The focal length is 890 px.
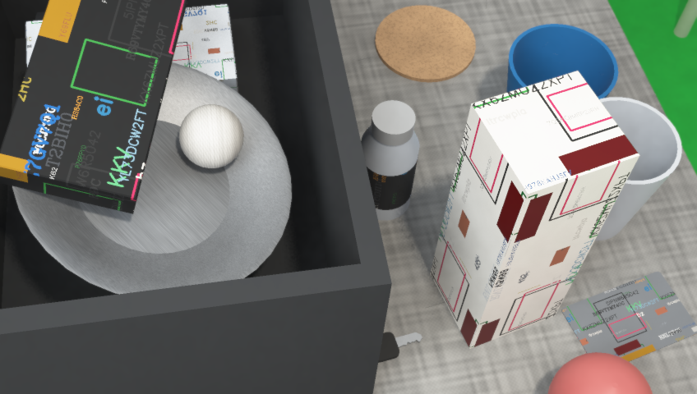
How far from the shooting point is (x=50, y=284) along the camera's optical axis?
2.092 feet

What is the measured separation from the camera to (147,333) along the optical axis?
462mm

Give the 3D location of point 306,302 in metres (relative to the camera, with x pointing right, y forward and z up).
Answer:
(-0.022, 0.462, -0.055)

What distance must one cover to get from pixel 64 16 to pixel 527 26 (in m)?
0.425

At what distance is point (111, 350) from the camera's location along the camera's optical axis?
18.57 inches

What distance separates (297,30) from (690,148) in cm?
115.4

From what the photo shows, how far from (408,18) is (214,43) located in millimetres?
226

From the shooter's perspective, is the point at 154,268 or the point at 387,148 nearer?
the point at 154,268

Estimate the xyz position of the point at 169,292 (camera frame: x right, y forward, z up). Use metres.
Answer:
(-0.091, 0.452, -0.049)

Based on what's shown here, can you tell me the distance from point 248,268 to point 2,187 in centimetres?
22.7

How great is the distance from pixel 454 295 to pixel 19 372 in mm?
291

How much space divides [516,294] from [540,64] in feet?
0.741

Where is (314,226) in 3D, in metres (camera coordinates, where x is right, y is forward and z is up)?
(-0.026, 0.674, -0.023)

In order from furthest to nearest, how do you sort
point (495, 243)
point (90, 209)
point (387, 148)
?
point (387, 148)
point (90, 209)
point (495, 243)

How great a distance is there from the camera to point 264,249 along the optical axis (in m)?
0.574

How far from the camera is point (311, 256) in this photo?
0.659m

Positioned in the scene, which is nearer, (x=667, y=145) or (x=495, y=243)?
(x=495, y=243)

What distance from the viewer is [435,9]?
80.6 centimetres

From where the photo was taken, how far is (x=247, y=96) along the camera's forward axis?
0.742 metres

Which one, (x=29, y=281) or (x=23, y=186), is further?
(x=29, y=281)

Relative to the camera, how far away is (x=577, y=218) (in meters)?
0.515

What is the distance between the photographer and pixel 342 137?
1.679ft

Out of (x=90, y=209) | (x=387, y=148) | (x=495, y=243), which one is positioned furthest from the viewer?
(x=387, y=148)
